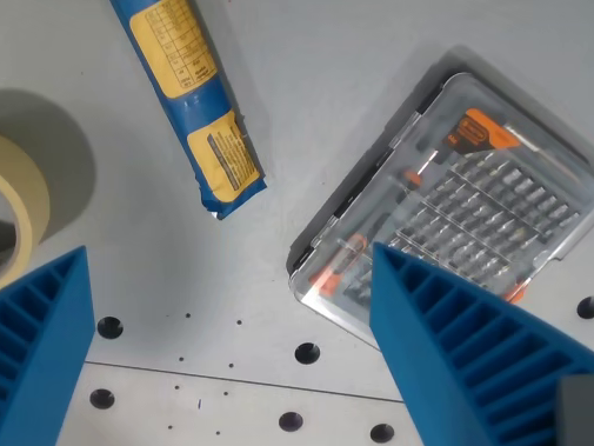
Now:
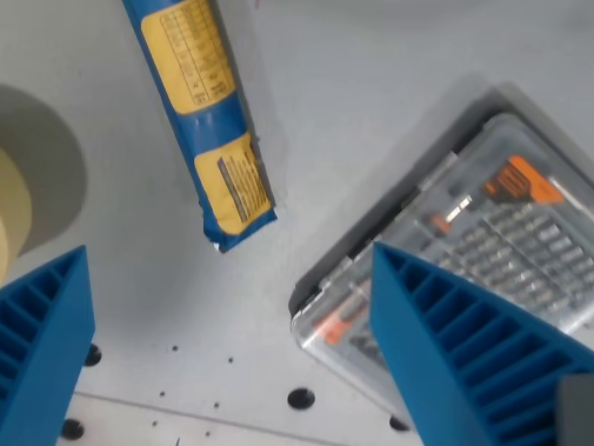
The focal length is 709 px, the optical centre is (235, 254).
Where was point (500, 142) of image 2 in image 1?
[457, 98]
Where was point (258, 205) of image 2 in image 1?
[247, 174]
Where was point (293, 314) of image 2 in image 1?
[290, 273]
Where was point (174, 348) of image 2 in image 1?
[187, 316]
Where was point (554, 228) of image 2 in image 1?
[516, 172]
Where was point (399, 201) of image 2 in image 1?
[374, 161]
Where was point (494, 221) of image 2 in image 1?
[461, 171]
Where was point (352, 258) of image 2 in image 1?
[337, 216]
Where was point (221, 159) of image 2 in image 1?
[210, 135]
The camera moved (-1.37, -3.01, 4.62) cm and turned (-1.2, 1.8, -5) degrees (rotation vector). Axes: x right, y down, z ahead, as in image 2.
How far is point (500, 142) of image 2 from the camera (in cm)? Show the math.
In image 1: (457, 98)
Lens distortion: small
Without the rotation = (457, 98) rotated by (1.2, -1.8, 5) degrees = (447, 103)
Shift in x = 447 - 500 = -53 px
Pixels from centre = 447 - 235 = 212 px
Depth = (focal length * move right - pixels from centre * move ahead) / shift = (709 * (-1.37) - 212 * 4.62) / (-53) = (-971.33 - 979.44) / (-53) = -1950.77 / (-53) = 36.8 cm
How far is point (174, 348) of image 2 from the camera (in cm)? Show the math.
In image 1: (187, 316)
Lens distortion: small
Without the rotation = (187, 316) rotated by (1.2, -1.8, 5) degrees = (160, 296)
Shift in y = 296 - 348 = -52 px
Pixels from centre = 296 - 254 = 42 px
Depth = (focal length * move down - pixels from centre * move ahead) / shift = (709 * (-3.01) - 42 * 4.62) / (-52) = (-2134.09 - 194.04) / (-52) = -2328.13 / (-52) = 44.8 cm
